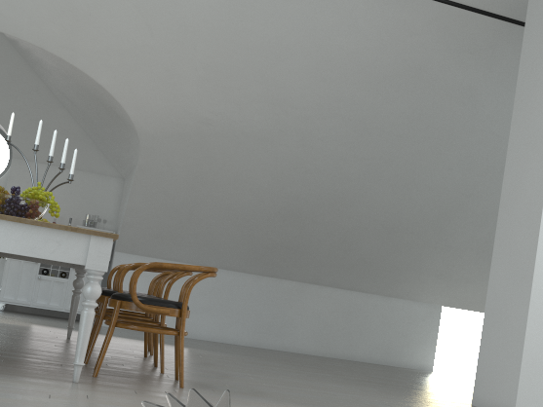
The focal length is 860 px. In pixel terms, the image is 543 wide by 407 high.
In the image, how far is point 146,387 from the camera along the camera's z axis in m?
4.87

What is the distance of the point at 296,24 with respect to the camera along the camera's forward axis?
8172 millimetres

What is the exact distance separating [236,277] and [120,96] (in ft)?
10.2

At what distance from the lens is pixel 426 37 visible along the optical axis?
8.26 meters

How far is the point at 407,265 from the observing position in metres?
10.9

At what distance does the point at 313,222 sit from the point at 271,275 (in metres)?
1.14

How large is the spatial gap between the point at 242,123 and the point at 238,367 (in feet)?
9.47

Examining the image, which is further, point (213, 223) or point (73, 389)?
point (213, 223)

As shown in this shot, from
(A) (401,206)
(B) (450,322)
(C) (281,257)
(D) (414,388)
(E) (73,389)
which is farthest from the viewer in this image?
(B) (450,322)

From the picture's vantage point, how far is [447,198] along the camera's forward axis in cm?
997

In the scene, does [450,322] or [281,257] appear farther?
[450,322]

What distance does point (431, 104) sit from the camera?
890cm

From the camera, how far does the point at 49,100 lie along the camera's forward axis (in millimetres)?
10611

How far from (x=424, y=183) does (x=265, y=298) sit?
8.66ft

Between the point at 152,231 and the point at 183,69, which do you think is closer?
the point at 183,69

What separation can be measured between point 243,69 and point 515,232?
10.7 ft

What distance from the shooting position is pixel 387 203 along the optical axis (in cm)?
1003

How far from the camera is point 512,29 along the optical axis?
818 cm

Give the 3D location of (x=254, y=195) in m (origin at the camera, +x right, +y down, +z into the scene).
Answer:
(-0.18, -0.09, 9.92)

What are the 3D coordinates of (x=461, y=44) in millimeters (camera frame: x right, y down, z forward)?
(1844, -1548, 8323)

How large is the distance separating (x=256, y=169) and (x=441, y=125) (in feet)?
6.81

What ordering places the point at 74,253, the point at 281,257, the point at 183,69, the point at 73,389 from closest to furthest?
the point at 73,389 < the point at 74,253 < the point at 183,69 < the point at 281,257

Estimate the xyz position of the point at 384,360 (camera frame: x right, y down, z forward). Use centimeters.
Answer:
(150, 210, 1134)
